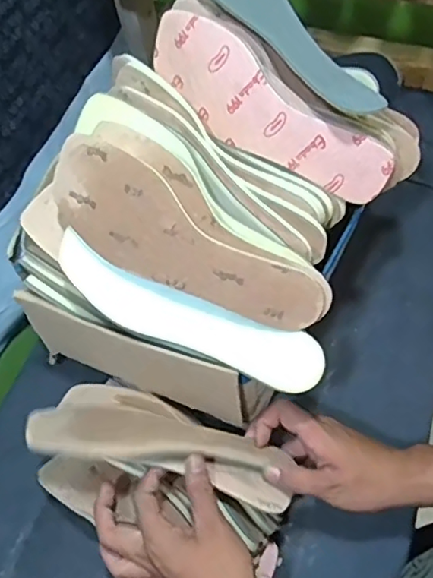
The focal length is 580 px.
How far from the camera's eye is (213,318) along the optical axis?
1.598ft

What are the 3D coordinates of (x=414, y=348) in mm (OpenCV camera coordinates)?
(222, 67, 647)

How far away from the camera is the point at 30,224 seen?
1.673 ft

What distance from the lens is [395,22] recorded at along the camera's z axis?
1093mm

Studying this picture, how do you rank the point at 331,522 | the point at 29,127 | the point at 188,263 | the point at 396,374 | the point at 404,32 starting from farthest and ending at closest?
the point at 404,32 > the point at 29,127 > the point at 396,374 > the point at 331,522 > the point at 188,263

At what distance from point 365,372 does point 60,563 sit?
38.3 cm

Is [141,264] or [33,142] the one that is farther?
[33,142]

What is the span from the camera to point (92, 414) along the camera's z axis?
556 millimetres

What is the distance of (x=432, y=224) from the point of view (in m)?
0.745

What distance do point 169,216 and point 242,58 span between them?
156 mm

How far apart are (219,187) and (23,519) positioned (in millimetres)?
401

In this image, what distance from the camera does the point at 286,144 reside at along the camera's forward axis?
51.1cm

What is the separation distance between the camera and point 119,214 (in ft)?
1.514

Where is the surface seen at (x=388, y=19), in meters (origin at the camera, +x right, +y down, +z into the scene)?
(0.326, -0.511, 1.095)

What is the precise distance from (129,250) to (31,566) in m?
0.357

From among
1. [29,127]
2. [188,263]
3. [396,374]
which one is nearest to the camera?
[188,263]

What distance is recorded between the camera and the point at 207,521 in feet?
1.568

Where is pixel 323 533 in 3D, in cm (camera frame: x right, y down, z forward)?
(10.7, 24.4, 57.5)

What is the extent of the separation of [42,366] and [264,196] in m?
0.346

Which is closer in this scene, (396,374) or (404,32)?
(396,374)

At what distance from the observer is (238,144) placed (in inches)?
20.84

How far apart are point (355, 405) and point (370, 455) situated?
0.136m
